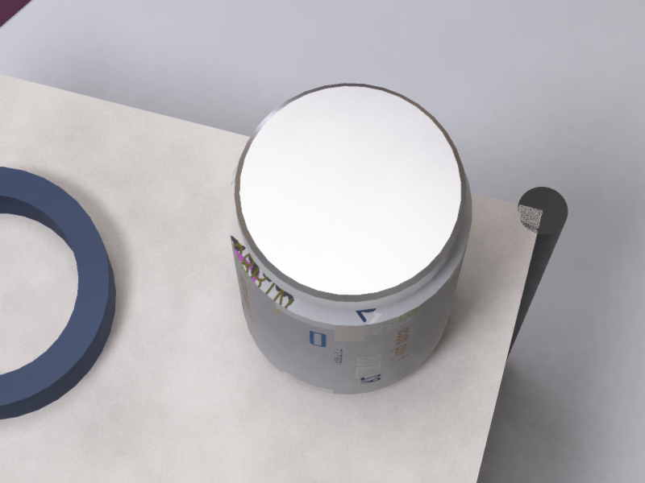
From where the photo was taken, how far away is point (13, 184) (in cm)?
70.1

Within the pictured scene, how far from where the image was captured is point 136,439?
694 mm

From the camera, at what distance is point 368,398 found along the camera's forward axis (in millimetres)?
699

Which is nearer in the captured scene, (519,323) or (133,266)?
(133,266)

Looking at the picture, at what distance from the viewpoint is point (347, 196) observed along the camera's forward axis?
58.2 centimetres

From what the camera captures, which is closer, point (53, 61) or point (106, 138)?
point (106, 138)

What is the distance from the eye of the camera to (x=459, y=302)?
711 mm

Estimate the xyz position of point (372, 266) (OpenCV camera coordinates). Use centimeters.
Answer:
(1.6, 0.8, 57.5)

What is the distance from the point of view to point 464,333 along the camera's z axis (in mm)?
707

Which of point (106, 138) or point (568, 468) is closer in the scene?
point (106, 138)

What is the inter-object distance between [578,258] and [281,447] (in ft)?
1.18

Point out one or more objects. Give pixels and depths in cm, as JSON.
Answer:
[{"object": "jar", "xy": [348, 236], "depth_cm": 57.8}]

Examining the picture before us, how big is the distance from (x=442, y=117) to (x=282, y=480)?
0.39 metres

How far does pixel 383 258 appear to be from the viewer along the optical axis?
576 millimetres

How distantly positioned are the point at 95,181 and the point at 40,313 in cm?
6.1

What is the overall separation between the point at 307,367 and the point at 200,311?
0.226 feet

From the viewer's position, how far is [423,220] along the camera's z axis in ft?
1.90

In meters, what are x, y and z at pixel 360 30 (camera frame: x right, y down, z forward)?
(0.023, -0.128, 1.048)
